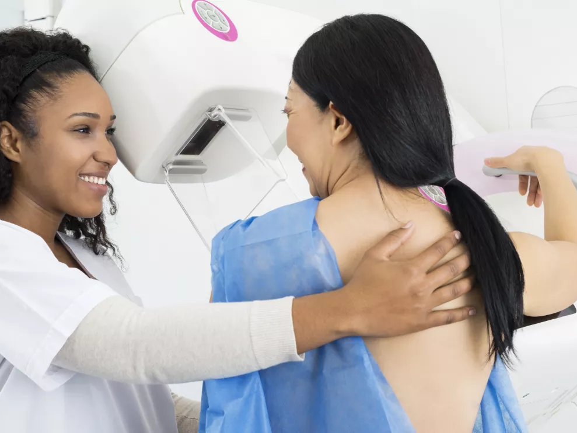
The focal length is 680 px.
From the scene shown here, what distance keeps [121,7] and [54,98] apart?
244 millimetres

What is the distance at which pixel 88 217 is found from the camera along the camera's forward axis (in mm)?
1317

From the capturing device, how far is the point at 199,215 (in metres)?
1.45

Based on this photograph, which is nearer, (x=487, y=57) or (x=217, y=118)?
(x=217, y=118)

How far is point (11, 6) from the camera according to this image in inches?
109

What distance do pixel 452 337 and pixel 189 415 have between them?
800 millimetres

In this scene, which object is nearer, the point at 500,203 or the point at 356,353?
the point at 356,353

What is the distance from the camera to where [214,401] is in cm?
96

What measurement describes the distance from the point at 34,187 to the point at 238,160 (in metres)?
0.43

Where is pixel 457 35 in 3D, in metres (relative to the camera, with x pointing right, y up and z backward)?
(0.48, 0.52, -1.99)

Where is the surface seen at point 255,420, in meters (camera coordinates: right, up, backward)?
(-0.05, -0.28, -0.93)

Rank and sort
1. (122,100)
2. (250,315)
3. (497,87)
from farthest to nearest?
(497,87)
(122,100)
(250,315)

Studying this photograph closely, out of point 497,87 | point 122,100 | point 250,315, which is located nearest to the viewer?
point 250,315

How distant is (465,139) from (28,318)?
3.86ft

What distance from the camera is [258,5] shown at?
160 centimetres

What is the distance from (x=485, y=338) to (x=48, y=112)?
0.85 meters

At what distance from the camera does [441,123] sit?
3.31 ft

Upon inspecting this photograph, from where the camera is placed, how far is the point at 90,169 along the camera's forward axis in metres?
1.28

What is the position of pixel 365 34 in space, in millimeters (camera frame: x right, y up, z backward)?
(110, 261, -981)

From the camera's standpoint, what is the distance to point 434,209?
98cm

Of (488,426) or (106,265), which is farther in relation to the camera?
(106,265)

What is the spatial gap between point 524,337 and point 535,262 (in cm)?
35

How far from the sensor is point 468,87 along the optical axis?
78.3 inches
